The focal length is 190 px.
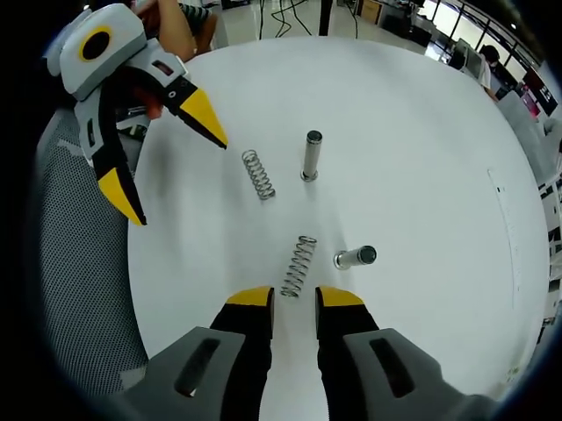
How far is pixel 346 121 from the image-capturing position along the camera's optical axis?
0.205 meters

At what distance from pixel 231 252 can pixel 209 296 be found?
0.047m

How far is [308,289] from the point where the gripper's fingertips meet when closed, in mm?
23

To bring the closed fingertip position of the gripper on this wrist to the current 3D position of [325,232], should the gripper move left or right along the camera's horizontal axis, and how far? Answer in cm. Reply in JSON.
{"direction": "right", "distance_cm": 2.9}

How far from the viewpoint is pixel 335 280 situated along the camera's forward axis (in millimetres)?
146

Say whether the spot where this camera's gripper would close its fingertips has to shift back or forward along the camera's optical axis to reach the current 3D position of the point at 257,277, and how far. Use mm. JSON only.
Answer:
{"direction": "forward", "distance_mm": 23}

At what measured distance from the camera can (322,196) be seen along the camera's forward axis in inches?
6.77

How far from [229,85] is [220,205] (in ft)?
0.681

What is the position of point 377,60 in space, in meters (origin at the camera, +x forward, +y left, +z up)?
(0.277, -0.196, 0.324)

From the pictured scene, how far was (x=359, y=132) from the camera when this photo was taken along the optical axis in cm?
20.0

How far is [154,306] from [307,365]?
0.161m

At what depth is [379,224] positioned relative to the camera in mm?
161

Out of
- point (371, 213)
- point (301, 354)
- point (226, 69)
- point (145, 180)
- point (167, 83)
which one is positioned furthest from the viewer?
point (226, 69)

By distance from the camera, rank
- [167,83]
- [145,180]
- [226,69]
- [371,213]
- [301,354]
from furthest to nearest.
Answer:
[226,69]
[145,180]
[371,213]
[301,354]
[167,83]

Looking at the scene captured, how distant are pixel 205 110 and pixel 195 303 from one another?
162mm

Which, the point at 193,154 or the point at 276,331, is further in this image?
the point at 193,154

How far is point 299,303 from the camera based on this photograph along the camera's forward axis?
14.0cm

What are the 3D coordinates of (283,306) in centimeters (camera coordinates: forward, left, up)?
(14.0, 0.4, -8.2)

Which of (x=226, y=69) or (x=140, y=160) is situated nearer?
(x=140, y=160)

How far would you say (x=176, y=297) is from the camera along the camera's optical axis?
141 millimetres

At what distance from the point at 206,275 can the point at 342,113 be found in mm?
240

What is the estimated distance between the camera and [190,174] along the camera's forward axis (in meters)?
0.185

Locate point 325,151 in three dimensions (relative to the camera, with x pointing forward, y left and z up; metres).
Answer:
(0.190, -0.040, 0.061)

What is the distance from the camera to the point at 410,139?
19.8 cm

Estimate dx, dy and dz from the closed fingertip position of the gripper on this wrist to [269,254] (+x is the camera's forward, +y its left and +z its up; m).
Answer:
(0.030, 0.020, 0.022)

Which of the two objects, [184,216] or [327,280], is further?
[184,216]

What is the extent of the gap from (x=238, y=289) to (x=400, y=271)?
149 millimetres
